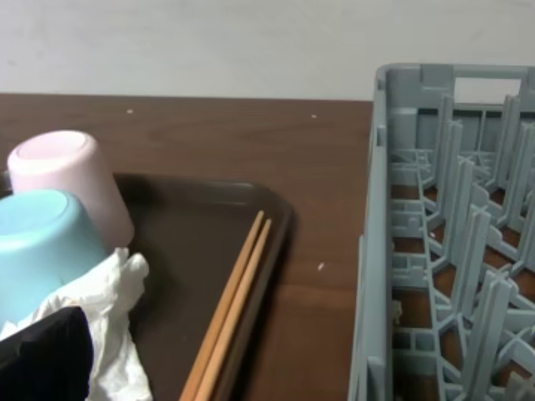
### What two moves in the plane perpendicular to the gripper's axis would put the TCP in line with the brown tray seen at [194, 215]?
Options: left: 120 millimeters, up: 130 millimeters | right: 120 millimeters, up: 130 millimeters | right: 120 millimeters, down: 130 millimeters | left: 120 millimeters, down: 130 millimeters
left: 120 millimeters, down: 130 millimeters

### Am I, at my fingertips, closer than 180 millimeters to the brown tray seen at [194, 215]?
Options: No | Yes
No

